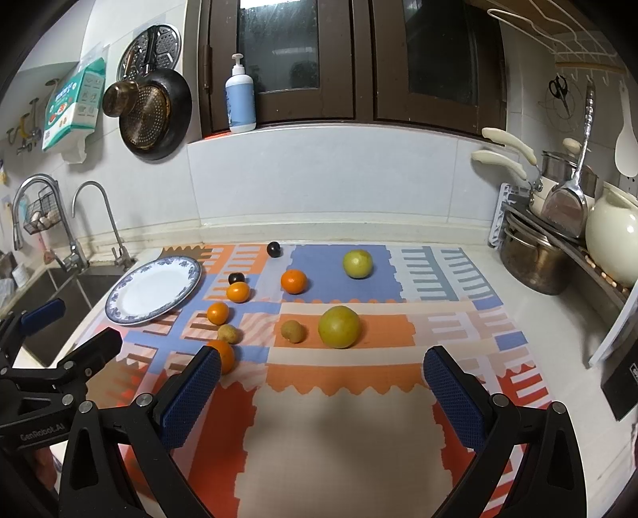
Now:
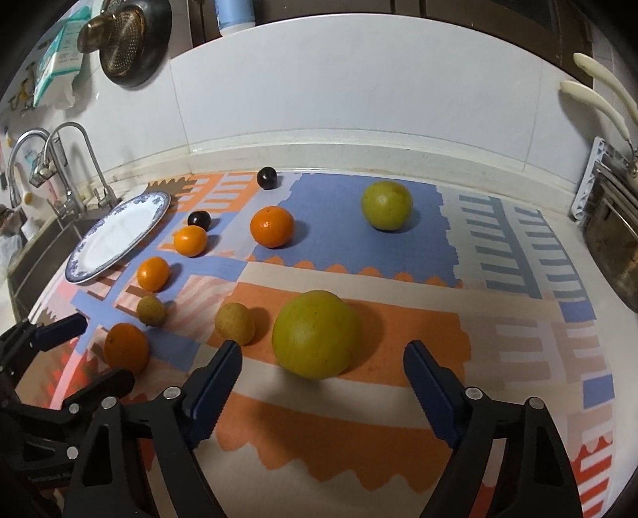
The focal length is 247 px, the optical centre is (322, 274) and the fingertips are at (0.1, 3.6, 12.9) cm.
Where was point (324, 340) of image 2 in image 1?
[348, 325]
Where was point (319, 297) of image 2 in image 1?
[339, 308]
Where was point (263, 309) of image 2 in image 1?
[302, 325]
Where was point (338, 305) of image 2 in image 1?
[348, 310]
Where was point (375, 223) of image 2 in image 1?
[352, 275]
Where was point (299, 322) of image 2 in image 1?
[334, 319]
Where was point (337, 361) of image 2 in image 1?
[353, 334]
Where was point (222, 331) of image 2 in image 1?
[287, 334]
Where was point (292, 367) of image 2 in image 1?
[333, 342]
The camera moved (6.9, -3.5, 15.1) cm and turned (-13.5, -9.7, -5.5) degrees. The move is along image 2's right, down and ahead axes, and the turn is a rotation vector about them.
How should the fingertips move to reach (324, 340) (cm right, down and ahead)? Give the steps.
In image 1: (348, 325)
Lens distortion: small
Corrected for the turn = (348, 325) rotated by (13.5, 9.7, 5.5) degrees = (388, 271)
Disparity in y = 271 - 340 = -69 px
Pixels from centre = 271 - 274 = -3 px
Depth = (focal length * move down - pixels from centre * move ahead) / disparity = (247 * (-3.5) - (-3) * 15.1) / (-69) = (-864.5 - (-45.3)) / (-69) = -819.2 / (-69) = 11.9 cm
Right of the camera = (x - centre x) * depth / focal length = (324 - 322) * 11.9 / 247 = 0.1 cm
Down from the camera = (y - centre y) * depth / focal length = (340 - 274) * 11.9 / 247 = 3.2 cm
From the fingertips = (right, down, depth) - fingertips = (0.1, 3.2, 11.9) - (0.1, 3.6, 12.9) = (0.0, -0.4, -1.0) cm
Between the fingers? yes
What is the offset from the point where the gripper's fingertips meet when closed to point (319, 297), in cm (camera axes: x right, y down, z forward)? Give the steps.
In image 1: (339, 308)
Lens distortion: small
Corrected for the turn = (339, 308) rotated by (13.5, 9.7, 5.5) degrees = (381, 253)
Disparity in x = 381 - 319 = 62 px
Pixels from centre = 381 - 322 = 59 px
Depth = (focal length * move right - pixels from centre * move ahead) / disparity = (247 * 6.9 - 59 * 15.1) / 62 = (1704.3 - 890.9) / 62 = 813.4 / 62 = 13.1 cm
Right of the camera = (x - centre x) * depth / focal length = (319 - 322) * 13.1 / 247 = -0.2 cm
Down from the camera = (y - centre y) * depth / focal length = (297 - 274) * 13.1 / 247 = 1.2 cm
From the fingertips = (right, down, depth) - fingertips = (-0.2, 1.2, 13.1) - (0.1, 3.6, 12.9) = (-0.3, -2.4, 0.2) cm
Between the fingers? no
